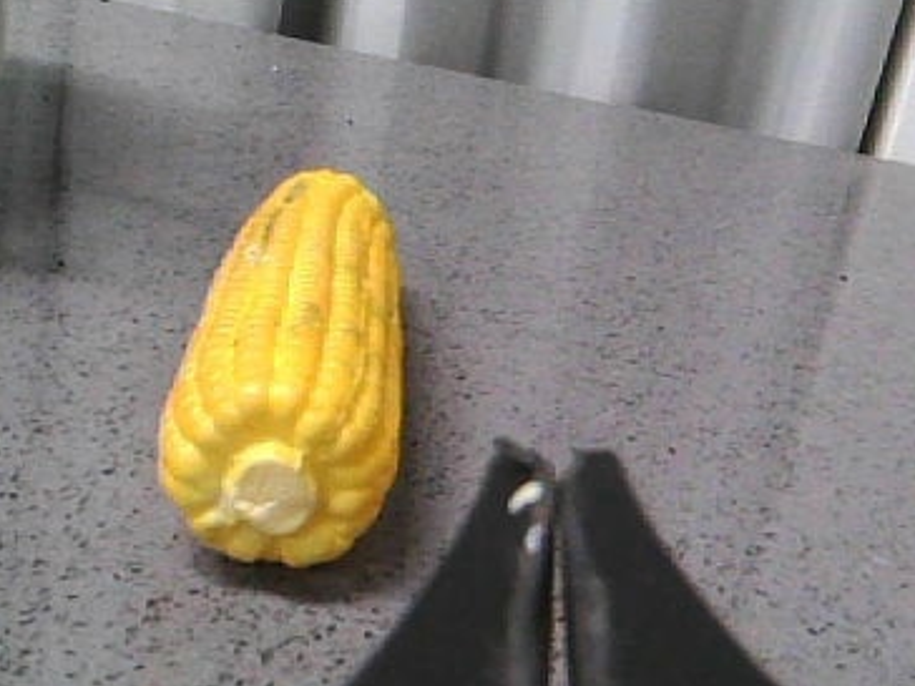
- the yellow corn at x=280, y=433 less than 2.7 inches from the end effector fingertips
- no
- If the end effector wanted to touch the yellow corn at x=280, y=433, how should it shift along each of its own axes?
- left: 2.2 inches, then down: 2.3 inches, then forward: 4.4 inches
